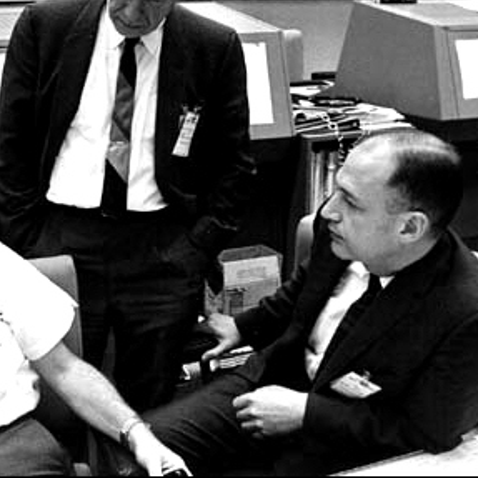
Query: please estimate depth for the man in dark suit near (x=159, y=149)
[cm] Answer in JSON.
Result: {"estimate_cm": 261.4}
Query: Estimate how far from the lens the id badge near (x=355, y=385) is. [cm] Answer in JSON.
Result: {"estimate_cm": 227.7}
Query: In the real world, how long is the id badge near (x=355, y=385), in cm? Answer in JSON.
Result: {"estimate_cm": 8.7}
